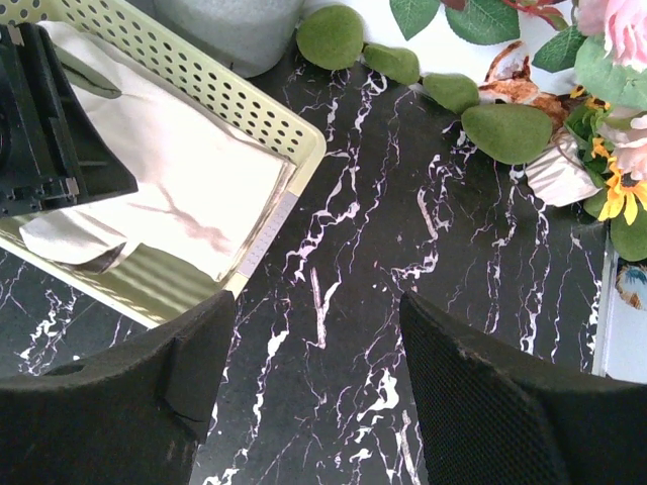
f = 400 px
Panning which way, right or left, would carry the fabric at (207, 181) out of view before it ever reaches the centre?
Right.
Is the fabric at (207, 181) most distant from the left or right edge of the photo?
Right.
